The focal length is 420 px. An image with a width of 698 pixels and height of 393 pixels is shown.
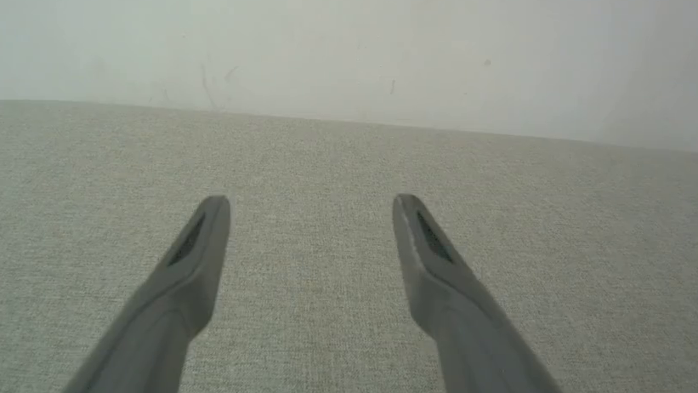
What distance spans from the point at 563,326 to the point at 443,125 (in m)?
0.431

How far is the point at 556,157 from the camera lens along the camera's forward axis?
0.433 meters

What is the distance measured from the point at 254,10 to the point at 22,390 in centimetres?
47.8

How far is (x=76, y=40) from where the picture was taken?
0.530m

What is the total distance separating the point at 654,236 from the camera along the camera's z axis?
327mm

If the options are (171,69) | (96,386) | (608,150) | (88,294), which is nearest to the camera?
(96,386)

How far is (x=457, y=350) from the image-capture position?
0.072 metres

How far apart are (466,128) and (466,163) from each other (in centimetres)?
27.0

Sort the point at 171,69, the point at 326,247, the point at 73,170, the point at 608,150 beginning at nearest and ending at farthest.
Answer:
1. the point at 326,247
2. the point at 73,170
3. the point at 608,150
4. the point at 171,69

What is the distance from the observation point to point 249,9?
1.717ft

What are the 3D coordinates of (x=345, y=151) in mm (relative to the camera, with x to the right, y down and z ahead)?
(-3, -41, 383)

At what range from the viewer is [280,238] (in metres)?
0.269

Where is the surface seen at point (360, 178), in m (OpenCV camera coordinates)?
(0.009, -0.015, 0.342)

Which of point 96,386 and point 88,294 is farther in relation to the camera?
point 88,294

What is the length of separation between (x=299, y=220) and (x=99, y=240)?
126mm

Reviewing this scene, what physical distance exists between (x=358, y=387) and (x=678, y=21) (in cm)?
66.4

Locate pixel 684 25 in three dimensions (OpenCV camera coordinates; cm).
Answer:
(46.4, -23.6, 56.9)

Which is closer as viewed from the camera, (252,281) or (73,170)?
(252,281)

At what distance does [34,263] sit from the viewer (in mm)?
231

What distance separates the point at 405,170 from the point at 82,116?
323 millimetres

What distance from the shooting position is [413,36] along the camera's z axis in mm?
556

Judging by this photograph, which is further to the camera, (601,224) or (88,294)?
(601,224)

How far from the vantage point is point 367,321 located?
22.9 cm
